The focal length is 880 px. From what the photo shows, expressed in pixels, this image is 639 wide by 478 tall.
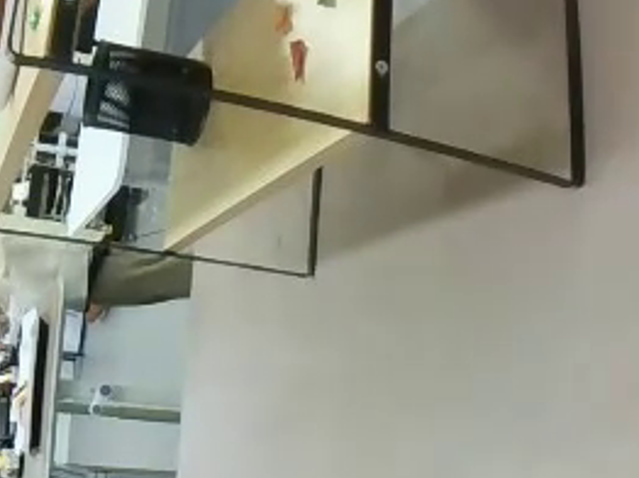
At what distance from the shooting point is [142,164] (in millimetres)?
2149

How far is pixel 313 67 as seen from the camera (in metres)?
0.572

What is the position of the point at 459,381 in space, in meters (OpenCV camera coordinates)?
(0.106, 0.105, 0.647)

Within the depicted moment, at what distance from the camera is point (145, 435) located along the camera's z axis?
3.393 meters

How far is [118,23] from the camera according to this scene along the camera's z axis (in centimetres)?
213.5

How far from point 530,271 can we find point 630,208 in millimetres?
99

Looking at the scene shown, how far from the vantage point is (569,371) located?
1.767ft

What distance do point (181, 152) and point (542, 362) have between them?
0.413 m

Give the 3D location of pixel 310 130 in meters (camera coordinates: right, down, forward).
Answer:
(-0.005, -0.070, 0.565)

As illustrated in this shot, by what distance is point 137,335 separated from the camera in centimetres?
374.1

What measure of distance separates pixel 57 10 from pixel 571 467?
1.307 ft

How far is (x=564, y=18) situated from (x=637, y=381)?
263mm

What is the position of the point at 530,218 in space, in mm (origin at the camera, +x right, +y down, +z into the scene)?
(147, -17, 603)

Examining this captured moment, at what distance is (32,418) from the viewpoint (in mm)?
2364

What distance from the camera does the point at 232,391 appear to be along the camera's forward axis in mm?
1061

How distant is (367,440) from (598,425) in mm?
287

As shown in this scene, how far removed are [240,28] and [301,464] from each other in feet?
1.413

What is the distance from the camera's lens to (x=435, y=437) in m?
0.658
